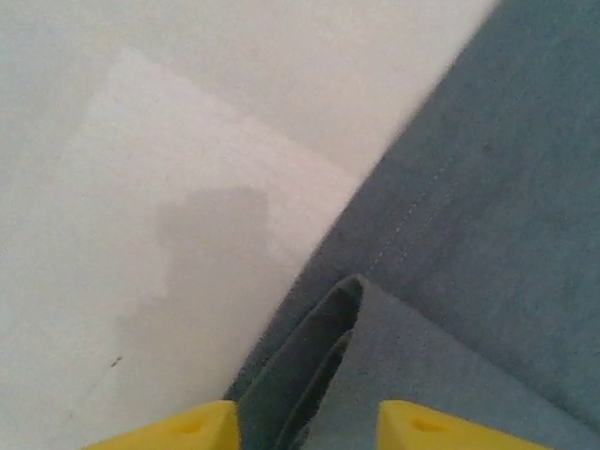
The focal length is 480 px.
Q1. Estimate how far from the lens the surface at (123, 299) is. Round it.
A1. about 0.12 meters

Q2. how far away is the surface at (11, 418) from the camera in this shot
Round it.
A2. about 0.12 meters

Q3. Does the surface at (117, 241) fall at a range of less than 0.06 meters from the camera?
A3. no

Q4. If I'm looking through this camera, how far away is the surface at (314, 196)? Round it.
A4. about 0.13 meters

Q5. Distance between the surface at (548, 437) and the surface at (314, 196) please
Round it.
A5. about 0.10 meters

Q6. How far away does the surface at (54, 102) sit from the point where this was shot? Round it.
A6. about 0.12 meters

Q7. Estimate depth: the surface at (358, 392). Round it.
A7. about 0.13 meters

